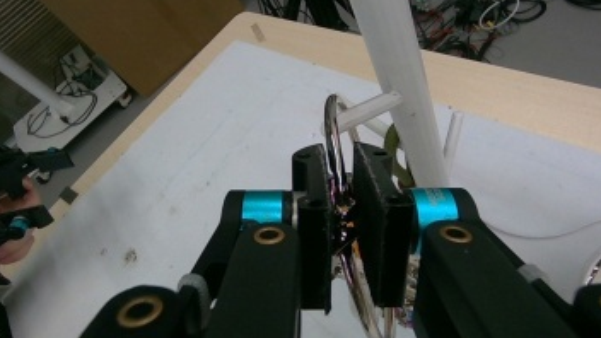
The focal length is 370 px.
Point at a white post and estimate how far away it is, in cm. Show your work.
Pixel: (390, 52)
Edge pixels: (377, 76), (422, 60)
Size in pixels = √((422 - 377)² + (76 - 60)²) = 48 px
Physical size ≈ 1.9 cm
Depth = focal length · physical size / size in pixels = 370 · 1.9 / 48 = 14.6 cm
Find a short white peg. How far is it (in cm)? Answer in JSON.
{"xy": [371, 108], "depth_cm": 14.8}
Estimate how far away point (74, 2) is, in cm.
153.6
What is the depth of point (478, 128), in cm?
35.0
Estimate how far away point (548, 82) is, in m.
0.369
